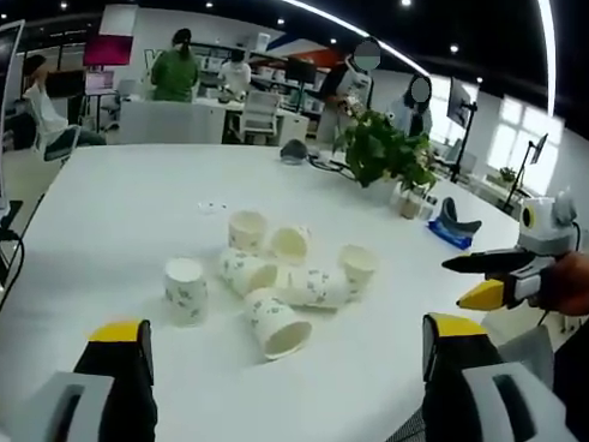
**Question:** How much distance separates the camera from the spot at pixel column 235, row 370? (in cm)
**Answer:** Approx. 28.1 cm

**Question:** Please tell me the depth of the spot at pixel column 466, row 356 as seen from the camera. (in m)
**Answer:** Approx. 0.067 m

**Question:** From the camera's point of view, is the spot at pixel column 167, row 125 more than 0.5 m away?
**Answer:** Yes

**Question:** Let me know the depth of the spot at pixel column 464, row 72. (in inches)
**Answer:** Approx. 140.1 in

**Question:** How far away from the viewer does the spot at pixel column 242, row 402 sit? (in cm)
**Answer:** Approx. 24.3 cm

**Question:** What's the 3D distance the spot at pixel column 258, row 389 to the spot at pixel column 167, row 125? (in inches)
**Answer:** Approx. 42.2 in

